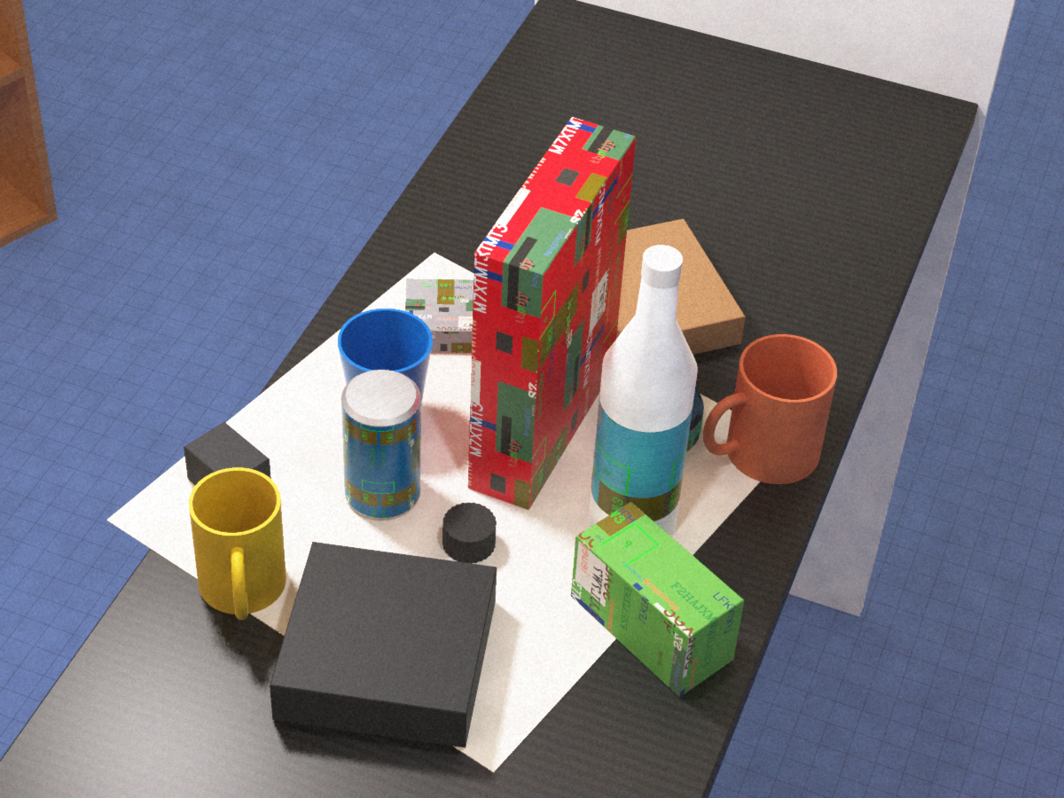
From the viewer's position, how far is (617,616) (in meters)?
1.617

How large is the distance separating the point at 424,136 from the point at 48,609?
118.6 cm

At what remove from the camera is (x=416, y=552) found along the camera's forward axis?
66.63 inches

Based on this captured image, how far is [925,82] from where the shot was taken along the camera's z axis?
2.187 metres

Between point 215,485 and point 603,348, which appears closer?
point 215,485

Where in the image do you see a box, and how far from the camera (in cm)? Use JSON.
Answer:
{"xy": [547, 309], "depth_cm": 158.1}

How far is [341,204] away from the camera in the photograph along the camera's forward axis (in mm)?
3391

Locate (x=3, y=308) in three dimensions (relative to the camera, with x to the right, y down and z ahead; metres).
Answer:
(-0.840, -0.144, 3.175)

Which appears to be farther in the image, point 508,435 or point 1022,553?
point 1022,553

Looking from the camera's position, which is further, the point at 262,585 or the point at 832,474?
the point at 832,474

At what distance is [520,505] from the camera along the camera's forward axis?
1.731 meters

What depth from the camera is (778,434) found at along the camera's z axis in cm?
172.2

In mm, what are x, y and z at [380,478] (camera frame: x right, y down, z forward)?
(-127, 67, 1676)

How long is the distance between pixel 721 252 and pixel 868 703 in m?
0.941

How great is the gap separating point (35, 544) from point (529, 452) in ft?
4.456

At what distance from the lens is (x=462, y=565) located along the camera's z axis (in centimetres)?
162.5

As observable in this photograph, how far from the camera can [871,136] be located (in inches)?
83.87

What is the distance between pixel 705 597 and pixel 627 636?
0.084 metres
